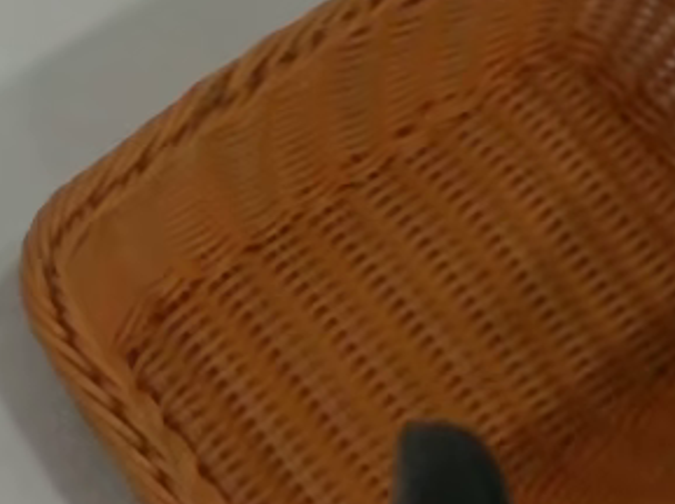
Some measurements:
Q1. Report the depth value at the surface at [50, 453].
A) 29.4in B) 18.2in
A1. B

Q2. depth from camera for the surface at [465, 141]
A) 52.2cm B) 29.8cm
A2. A

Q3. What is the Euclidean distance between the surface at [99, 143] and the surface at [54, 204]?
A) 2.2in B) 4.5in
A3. B

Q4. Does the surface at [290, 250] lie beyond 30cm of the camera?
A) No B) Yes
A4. B

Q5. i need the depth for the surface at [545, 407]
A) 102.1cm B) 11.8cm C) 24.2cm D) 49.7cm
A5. D

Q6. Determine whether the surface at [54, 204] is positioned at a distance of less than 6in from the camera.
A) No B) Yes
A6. A

